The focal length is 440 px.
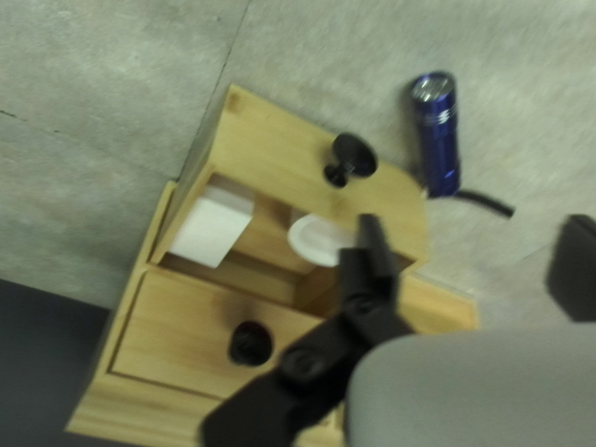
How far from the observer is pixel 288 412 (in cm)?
9.7

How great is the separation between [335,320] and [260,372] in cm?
2.2

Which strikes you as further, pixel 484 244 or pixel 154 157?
pixel 484 244

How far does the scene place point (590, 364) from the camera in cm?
7.4

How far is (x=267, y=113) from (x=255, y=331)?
143 millimetres

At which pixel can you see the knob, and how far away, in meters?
(353,155), 0.256 meters

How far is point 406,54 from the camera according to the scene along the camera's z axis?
254 mm

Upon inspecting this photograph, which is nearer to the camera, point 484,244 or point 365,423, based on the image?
point 365,423

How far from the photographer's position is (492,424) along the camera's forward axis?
0.212 feet

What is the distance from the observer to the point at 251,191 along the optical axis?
31.7 cm

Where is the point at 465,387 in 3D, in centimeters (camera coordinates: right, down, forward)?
(2.7, 2.6, 7.1)

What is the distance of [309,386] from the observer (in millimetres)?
100

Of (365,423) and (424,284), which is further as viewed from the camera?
(424,284)

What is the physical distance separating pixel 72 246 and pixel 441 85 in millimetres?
391

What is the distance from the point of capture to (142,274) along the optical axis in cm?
30.5

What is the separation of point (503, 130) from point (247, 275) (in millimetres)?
250

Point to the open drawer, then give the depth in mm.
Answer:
(274, 149), 261 mm

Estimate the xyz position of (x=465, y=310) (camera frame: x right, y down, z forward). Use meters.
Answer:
(0.167, 0.087, 0.444)

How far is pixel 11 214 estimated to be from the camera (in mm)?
423
